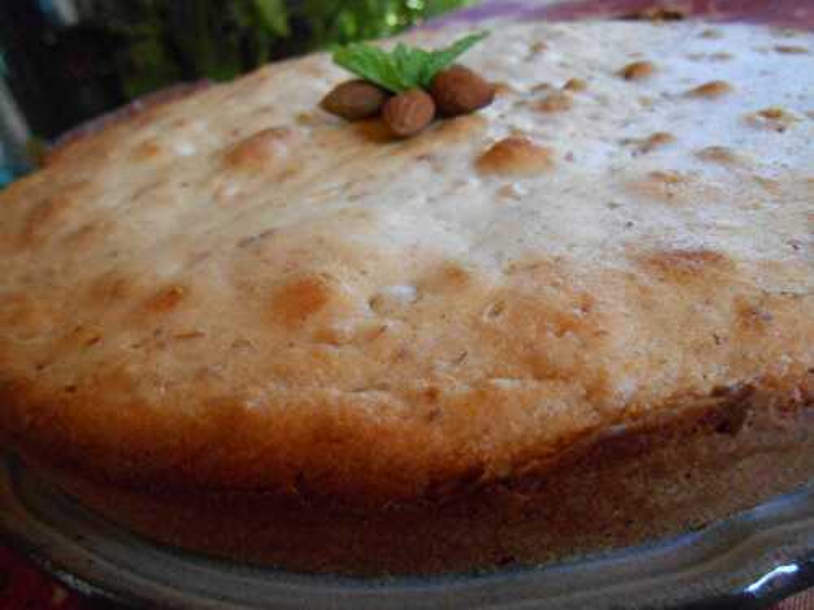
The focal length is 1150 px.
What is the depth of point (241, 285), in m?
0.29
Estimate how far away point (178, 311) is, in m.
0.28
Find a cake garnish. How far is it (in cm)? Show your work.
Location: (407, 85)
Endpoints: (323, 100), (490, 83)
Size in pixels = sqrt((490 - 323)^2 + (100 - 83)^2) = 168 px
Real size: about 5.2 cm
Distance from the camera = focal length * real size / size in pixels = 1150 * 5.2 / 168 = 35.6 cm
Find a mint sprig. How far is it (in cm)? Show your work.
Location: (401, 62)
Endpoints: (334, 62), (487, 34)
Size in pixels = sqrt((487 - 334)^2 + (62 - 34)^2) = 156 px
Real size: about 4.8 cm
Distance from the camera = focal length * real size / size in pixels = 1150 * 4.8 / 156 = 35.4 cm
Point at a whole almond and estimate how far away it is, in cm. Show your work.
Location: (355, 100)
Endpoints: (319, 104), (386, 96)
Size in pixels = sqrt((386 - 319)^2 + (104 - 96)^2) = 67 px
Real size: about 2.1 cm
Distance from the camera = focal length * real size / size in pixels = 1150 * 2.1 / 67 = 36.0 cm
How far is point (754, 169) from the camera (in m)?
0.30
